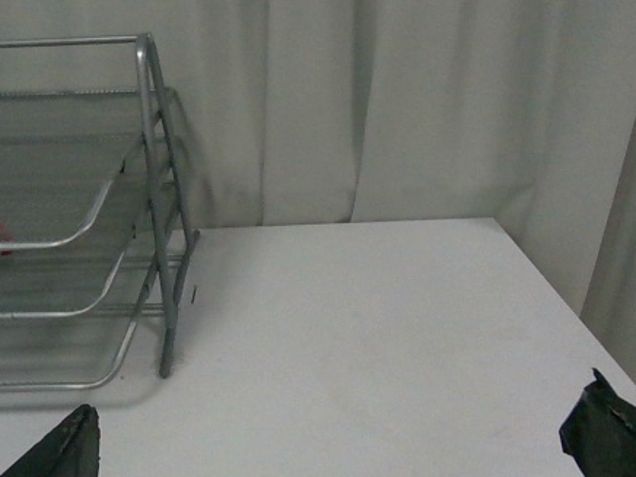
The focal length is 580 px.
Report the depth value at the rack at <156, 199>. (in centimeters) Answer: 50.8 cm
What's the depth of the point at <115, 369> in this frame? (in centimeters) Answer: 43.1 cm
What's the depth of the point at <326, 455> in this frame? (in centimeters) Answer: 42.6 cm
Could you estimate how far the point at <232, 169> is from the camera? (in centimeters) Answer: 71.6 cm
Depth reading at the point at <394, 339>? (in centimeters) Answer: 55.9 cm
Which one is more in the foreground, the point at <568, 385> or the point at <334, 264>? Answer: the point at <568, 385>
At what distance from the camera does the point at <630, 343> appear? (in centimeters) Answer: 81.9 cm
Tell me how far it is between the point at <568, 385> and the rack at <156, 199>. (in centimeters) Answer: 38.9 cm
